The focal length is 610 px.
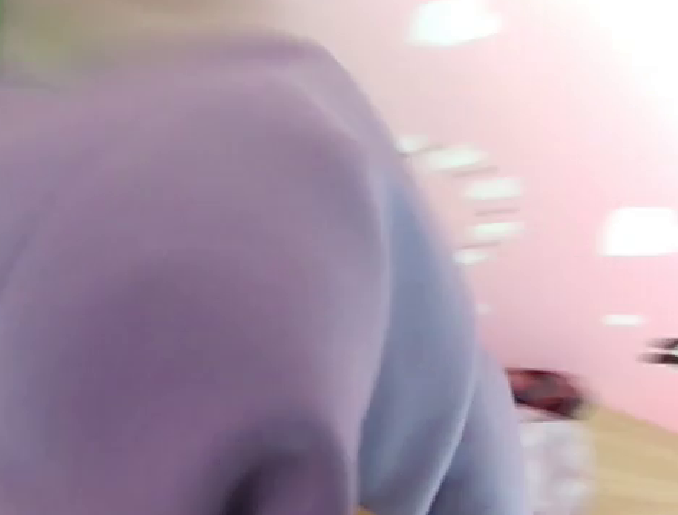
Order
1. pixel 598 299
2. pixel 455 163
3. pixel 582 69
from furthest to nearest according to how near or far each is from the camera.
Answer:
1. pixel 598 299
2. pixel 455 163
3. pixel 582 69

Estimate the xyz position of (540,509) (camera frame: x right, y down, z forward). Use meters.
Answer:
(0.226, 0.276, 0.591)

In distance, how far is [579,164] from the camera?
426 millimetres

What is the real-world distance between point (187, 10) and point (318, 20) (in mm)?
87

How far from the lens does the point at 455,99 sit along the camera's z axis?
0.397m

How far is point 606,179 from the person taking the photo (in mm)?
433

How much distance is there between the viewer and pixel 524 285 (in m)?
0.562

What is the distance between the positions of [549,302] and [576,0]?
33.7 cm

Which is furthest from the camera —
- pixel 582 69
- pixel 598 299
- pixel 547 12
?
pixel 598 299

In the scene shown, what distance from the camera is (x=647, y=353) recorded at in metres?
0.637

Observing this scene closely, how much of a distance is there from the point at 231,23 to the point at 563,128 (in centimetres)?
24.0

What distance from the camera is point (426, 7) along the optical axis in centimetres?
34.1

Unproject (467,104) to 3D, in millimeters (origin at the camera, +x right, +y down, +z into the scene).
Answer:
(89, -103, 399)

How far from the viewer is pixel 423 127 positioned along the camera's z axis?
42.2 cm

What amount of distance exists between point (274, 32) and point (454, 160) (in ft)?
0.539

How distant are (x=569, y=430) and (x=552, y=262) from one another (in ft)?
0.768

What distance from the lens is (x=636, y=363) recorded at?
2.172ft

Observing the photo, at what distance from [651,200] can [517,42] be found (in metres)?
0.192

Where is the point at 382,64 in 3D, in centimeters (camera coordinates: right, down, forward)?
(3.0, -12.5, 38.1)

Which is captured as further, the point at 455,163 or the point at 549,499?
the point at 549,499

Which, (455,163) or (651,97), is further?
(455,163)

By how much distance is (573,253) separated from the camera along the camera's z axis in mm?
512
